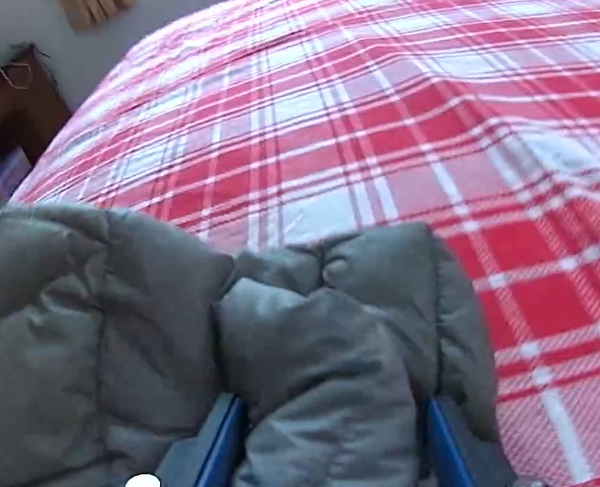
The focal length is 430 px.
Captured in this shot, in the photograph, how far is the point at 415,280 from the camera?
0.13 meters

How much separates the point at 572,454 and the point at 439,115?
0.851ft

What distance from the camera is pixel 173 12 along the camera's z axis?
6.142ft

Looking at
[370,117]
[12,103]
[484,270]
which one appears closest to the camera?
[484,270]

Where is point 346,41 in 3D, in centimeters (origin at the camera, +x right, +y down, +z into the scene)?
(5.4, -25.5, 50.0)

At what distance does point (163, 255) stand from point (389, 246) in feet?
0.26

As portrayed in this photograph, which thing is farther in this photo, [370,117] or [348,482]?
[370,117]

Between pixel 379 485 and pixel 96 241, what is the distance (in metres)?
0.13

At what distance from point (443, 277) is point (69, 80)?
98.67 inches

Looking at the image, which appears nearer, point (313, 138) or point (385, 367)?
point (385, 367)

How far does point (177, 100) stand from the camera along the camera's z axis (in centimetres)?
55.4

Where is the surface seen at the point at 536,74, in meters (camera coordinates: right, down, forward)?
(0.205, -0.157, 0.322)

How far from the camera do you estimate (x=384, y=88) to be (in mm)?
375

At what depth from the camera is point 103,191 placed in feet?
1.39

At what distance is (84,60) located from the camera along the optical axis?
1.97m

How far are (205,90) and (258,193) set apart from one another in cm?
29.3

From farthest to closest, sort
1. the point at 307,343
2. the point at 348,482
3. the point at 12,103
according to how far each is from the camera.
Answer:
the point at 12,103 → the point at 307,343 → the point at 348,482

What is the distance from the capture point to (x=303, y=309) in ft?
0.40

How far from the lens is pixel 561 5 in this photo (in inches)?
17.42

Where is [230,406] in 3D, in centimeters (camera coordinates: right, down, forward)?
(-2.0, 4.4, 11.2)

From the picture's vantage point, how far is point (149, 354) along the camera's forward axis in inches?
5.49

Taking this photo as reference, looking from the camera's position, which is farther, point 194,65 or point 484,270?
point 194,65

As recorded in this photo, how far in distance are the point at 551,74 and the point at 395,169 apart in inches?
7.55
